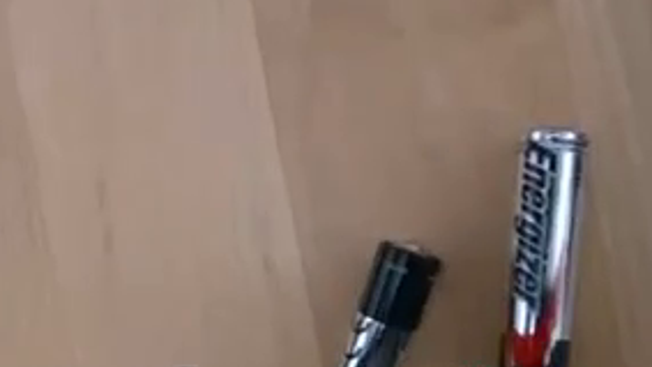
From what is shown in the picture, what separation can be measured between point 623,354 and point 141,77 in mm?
91

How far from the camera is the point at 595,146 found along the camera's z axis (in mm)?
116

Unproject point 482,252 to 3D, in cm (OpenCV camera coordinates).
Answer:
(2.4, 1.1, 11.8)

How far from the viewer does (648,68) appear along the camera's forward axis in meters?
0.12

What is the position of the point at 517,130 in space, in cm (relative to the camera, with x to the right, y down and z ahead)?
(2.9, -0.8, 11.9)

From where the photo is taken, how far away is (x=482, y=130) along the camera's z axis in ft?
0.39

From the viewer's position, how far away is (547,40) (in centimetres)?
11.9

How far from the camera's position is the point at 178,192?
5.09 inches

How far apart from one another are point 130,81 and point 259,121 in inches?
0.98

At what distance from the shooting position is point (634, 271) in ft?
0.37

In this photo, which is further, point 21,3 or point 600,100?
point 21,3

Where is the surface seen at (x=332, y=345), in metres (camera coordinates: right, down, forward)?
(0.001, 0.027, 0.122)

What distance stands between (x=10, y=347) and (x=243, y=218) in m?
0.05

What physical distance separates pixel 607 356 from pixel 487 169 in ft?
0.11

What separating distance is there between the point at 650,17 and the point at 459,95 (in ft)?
0.10

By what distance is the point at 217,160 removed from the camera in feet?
0.42

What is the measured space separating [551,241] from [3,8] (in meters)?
0.10

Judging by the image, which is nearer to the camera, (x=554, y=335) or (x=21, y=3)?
(x=554, y=335)

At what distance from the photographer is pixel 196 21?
0.13 metres

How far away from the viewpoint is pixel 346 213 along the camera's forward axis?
0.12m

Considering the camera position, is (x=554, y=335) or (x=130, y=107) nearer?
(x=554, y=335)
